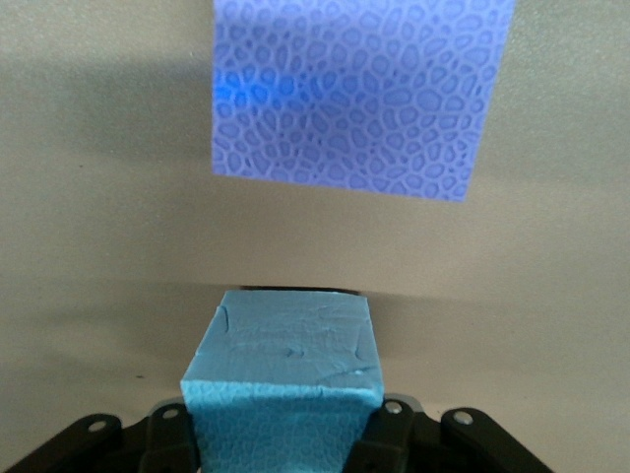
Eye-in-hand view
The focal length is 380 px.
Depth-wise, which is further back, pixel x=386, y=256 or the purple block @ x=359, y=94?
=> Pixel x=386, y=256 lies farther out.
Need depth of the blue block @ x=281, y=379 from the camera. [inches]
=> 4.3 inches or so.
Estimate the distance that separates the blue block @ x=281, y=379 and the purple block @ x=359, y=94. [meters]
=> roughly 0.080 meters
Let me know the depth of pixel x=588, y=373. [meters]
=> I'd estimate 0.186 meters.
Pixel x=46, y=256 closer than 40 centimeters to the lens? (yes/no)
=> Yes
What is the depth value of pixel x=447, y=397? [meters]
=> Roughly 0.195 meters.
